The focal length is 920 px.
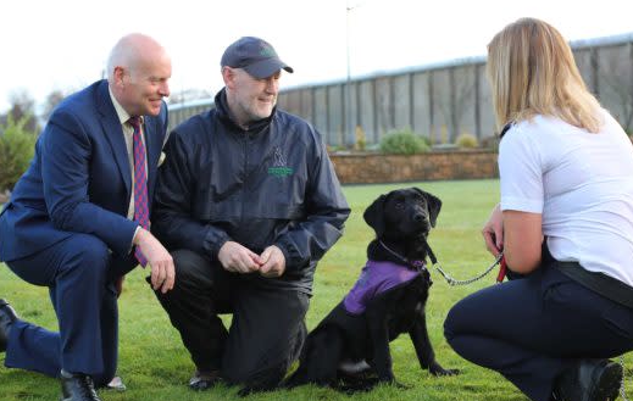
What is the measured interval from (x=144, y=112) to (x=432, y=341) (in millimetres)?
2211

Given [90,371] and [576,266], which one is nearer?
[576,266]

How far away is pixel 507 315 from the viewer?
352cm

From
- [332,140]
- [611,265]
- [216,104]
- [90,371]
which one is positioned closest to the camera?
[611,265]

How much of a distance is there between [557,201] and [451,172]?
26.7 metres

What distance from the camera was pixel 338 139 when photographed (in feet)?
197

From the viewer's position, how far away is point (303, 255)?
4.45 metres

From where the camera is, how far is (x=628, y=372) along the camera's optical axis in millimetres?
4388

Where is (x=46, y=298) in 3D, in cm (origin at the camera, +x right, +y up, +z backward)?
(-213, -77, -726)

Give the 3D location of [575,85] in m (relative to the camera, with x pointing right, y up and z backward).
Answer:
(0.98, 0.43, -3.46)

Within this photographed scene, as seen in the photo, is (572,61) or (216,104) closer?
(572,61)

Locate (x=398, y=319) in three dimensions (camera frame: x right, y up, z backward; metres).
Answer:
(0.40, -0.58, -4.47)

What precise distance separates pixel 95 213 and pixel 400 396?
1.58 m

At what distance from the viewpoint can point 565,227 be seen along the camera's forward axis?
337cm

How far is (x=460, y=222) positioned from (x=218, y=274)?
895cm

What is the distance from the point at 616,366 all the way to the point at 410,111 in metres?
53.2

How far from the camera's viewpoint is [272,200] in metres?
4.57

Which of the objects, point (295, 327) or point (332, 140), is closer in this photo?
point (295, 327)

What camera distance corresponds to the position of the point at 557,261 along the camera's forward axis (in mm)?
3381

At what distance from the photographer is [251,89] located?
4486 mm

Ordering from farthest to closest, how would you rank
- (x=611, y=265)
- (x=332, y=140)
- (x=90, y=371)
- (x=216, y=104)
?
(x=332, y=140) > (x=216, y=104) > (x=90, y=371) > (x=611, y=265)

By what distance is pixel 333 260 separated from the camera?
30.6 ft

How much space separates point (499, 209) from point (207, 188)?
59.5 inches
